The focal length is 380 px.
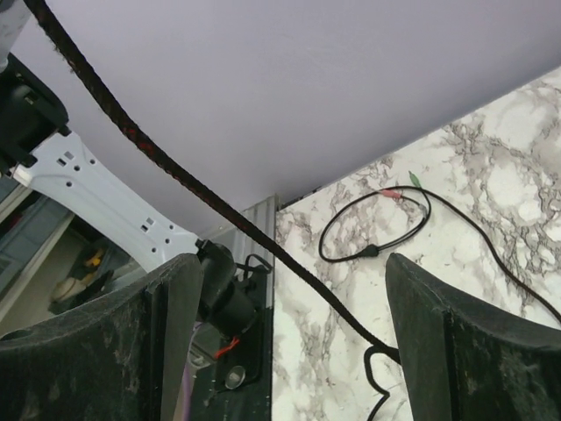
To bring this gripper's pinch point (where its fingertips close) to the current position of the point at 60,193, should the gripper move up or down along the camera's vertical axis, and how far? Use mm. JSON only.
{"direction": "up", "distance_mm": 37}

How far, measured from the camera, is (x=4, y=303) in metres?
1.946

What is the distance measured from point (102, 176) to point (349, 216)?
1.153 feet

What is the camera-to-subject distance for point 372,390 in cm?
37.8

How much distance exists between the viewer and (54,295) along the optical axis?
260.1 centimetres

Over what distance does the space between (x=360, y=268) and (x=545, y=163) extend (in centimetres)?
26.5

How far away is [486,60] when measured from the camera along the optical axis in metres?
0.607

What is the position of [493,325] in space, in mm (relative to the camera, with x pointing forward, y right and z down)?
(73, 43, 23)

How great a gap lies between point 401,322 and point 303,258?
1.540 ft

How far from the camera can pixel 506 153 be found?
49.6 cm

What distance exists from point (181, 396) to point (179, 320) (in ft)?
1.523

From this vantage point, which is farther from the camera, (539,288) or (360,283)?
(360,283)

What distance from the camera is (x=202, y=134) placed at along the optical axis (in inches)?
27.47

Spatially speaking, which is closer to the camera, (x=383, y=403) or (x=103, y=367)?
(x=103, y=367)

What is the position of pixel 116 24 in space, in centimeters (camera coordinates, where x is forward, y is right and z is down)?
(58.9, -24.7, -28.2)

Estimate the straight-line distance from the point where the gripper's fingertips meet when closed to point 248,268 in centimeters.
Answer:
48.0

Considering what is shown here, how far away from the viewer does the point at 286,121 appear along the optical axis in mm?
679

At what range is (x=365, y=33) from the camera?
0.590 m

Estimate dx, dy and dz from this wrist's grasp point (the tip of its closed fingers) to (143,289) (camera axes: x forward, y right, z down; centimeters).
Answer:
(-4.4, -4.2, 0.2)

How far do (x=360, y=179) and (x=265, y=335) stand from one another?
305 millimetres

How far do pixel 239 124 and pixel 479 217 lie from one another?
42.5cm

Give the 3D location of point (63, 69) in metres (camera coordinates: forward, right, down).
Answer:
(0.627, -0.345, -0.225)

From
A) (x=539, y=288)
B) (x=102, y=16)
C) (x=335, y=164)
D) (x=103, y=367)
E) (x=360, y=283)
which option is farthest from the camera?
(x=335, y=164)

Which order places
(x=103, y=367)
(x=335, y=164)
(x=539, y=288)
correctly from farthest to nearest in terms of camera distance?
(x=335, y=164) → (x=539, y=288) → (x=103, y=367)

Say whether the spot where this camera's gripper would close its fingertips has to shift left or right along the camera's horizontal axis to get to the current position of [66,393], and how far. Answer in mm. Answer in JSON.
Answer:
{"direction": "left", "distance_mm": 42}

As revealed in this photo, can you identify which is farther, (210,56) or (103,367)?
(210,56)

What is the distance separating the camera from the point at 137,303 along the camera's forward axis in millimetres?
97
